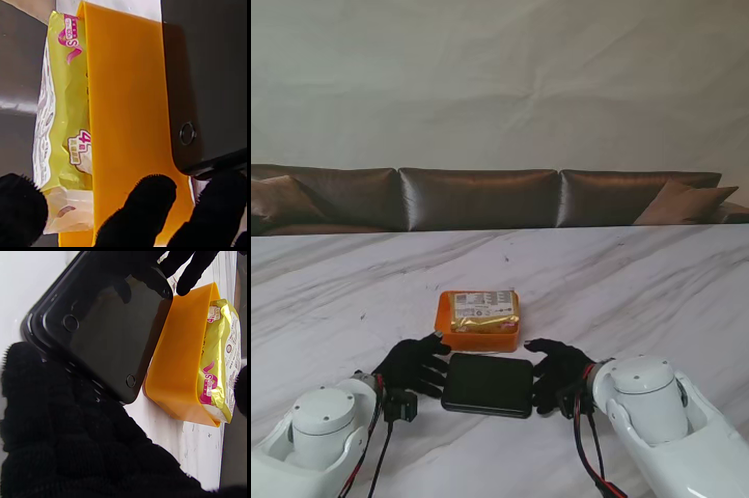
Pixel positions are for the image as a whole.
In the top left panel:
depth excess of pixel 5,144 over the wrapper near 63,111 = 351 mm
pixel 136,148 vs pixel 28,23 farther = pixel 28,23
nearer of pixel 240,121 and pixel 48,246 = pixel 240,121
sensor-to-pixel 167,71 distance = 183 mm
